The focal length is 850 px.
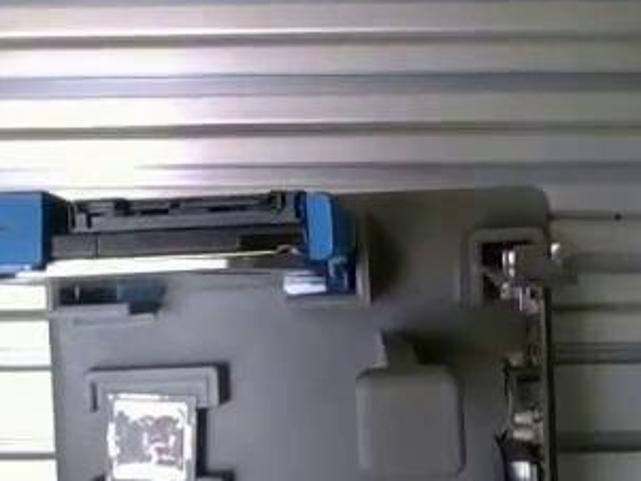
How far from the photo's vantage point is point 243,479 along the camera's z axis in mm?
359

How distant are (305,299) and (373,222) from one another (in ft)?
0.146

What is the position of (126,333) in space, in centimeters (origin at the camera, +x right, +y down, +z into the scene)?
(-8.2, 4.0, 36.4)

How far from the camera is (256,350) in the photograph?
361mm

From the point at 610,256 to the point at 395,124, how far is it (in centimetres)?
11.0

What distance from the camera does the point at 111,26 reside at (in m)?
0.377

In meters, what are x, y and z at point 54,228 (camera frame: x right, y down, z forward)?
(-0.067, -0.003, 0.219)

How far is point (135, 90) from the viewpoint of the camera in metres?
0.376

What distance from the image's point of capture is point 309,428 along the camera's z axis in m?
0.358

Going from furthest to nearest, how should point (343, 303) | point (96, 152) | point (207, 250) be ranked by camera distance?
point (96, 152)
point (343, 303)
point (207, 250)

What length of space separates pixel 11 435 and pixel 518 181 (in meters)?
0.248

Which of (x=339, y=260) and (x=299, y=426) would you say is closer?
(x=339, y=260)

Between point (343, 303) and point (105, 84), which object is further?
point (105, 84)

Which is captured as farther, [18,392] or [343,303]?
[18,392]

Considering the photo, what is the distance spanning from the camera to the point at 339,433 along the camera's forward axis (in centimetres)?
35.7

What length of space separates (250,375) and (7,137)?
5.87 inches

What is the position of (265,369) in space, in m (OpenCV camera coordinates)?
(-0.023, 0.055, 0.360)

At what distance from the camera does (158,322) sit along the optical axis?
36.4 centimetres

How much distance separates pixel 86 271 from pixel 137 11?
19.0 centimetres

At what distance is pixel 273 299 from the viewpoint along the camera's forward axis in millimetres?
361

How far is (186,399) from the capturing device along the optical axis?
0.352m

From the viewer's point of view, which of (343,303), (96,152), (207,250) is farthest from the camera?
(96,152)

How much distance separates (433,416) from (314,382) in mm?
143
